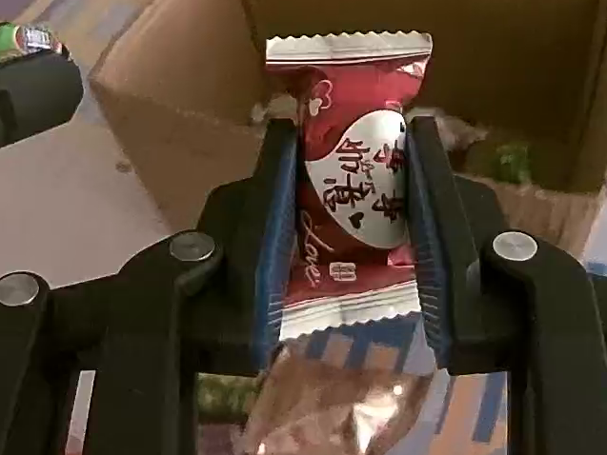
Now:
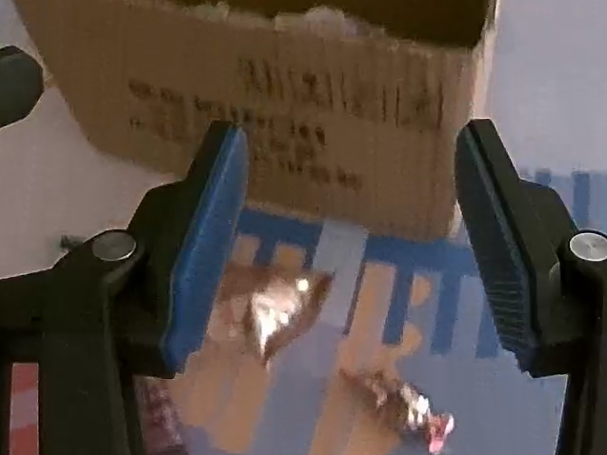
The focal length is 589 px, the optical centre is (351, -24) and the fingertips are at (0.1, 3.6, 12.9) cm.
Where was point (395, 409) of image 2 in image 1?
out of view
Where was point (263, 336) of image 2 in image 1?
[363, 442]
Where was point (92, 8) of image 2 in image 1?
[189, 127]
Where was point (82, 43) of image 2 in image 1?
[177, 157]
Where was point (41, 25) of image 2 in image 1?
[129, 133]
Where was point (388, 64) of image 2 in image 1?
[514, 203]
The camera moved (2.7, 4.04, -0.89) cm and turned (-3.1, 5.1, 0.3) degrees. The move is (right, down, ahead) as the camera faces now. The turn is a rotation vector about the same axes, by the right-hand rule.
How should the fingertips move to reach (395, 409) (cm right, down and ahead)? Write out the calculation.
Match in image 1: out of view, so can't triangulate
Depth ≈ 20.9 cm
Right of the camera ≈ 2.0 cm
Down from the camera ≈ 19.2 cm
From the fingertips = (right, down, depth) − fingertips = (2.0, 19.2, 20.9) − (0.1, 3.6, 12.9) = (1.9, 15.6, 8.0) cm
Between the fingers? no
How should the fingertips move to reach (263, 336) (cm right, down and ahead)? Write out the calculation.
Match in image 1: (363, 442)
Lens distortion: too large to triangulate
Depth ≈ 22.9 cm
Right of the camera ≈ -4.0 cm
Down from the camera ≈ 16.4 cm
From the fingertips = (right, down, depth) − fingertips = (-4.0, 16.4, 22.9) − (0.1, 3.6, 12.9) = (-4.1, 12.8, 10.0) cm
Between the fingers? no
